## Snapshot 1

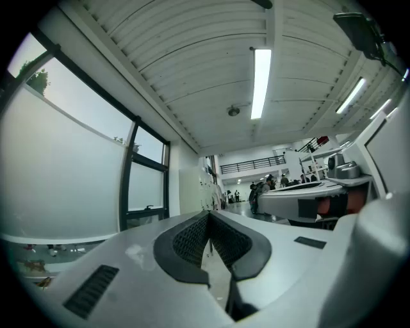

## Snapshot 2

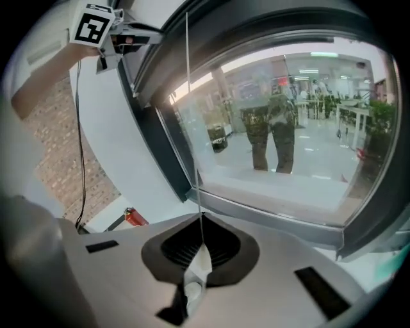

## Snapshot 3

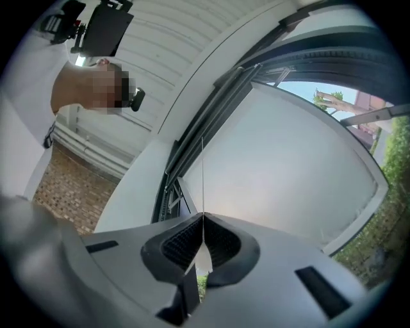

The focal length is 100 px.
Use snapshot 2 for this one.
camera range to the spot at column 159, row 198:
0.56 m
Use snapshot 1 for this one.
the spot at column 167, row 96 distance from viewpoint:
1.33 m
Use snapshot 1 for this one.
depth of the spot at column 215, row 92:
1.34 m
